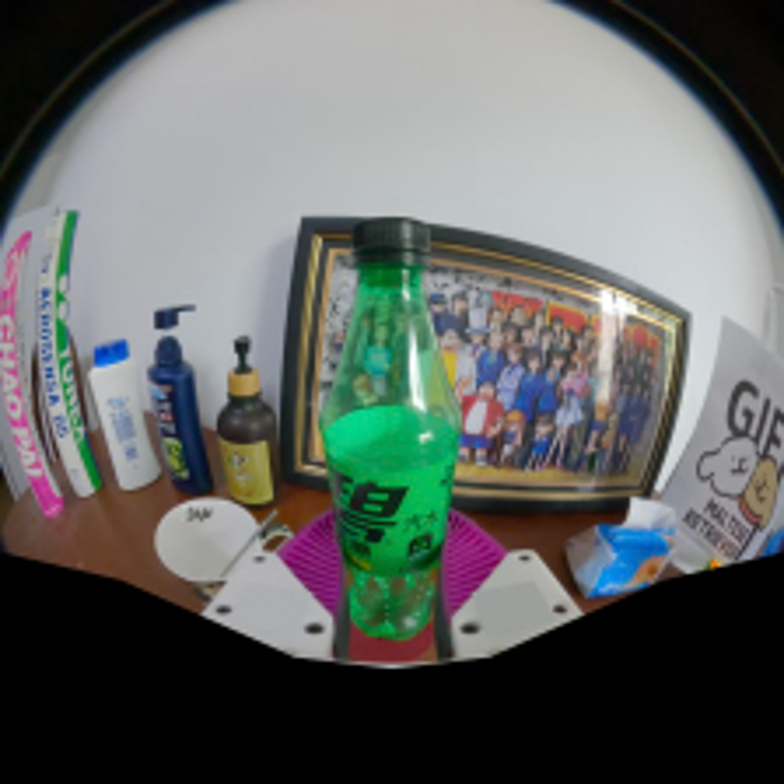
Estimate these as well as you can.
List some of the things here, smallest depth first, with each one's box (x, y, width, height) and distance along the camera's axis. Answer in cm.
- white round paper: [154, 497, 105, 87]; 20.2 cm
- dark blue pump bottle: [147, 304, 67, 190]; 27.5 cm
- brown pump bottle: [217, 336, 63, 168]; 30.1 cm
- framed group photo: [280, 217, 410, 294]; 35.5 cm

